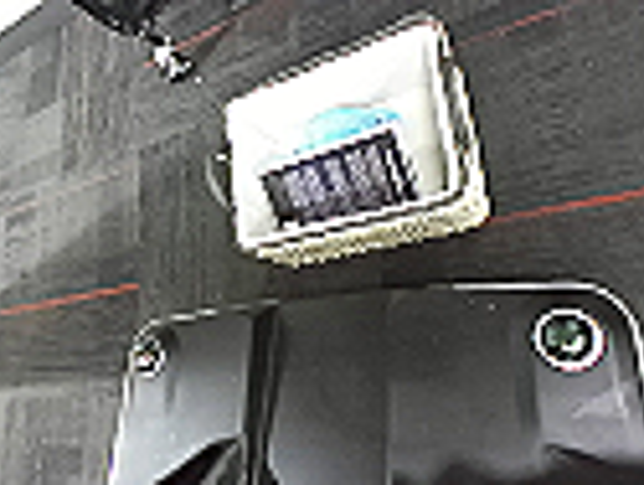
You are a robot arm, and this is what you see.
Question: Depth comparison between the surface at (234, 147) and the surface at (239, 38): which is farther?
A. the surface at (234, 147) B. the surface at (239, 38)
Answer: B

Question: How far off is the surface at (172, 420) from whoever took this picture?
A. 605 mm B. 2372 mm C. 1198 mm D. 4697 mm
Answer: A

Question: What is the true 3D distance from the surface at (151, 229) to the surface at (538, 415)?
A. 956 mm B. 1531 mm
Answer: A

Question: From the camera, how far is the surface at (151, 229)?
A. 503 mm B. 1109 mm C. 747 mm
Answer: B

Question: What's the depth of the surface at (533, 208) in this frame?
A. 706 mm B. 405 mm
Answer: A

